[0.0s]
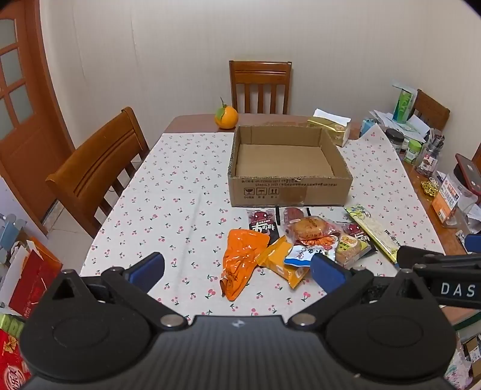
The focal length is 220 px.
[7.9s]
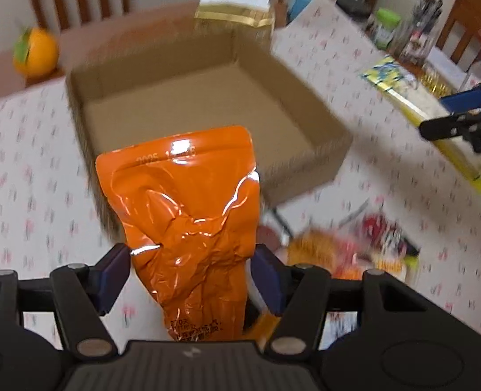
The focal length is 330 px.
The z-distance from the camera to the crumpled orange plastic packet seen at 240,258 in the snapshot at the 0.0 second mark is 0.361 m.
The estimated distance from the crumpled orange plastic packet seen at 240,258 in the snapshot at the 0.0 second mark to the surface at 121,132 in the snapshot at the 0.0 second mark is 0.546 m.
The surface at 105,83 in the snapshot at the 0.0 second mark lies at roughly 1.340 m from the camera.
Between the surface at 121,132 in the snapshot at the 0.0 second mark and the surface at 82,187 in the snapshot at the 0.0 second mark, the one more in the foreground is the surface at 82,187 in the snapshot at the 0.0 second mark.
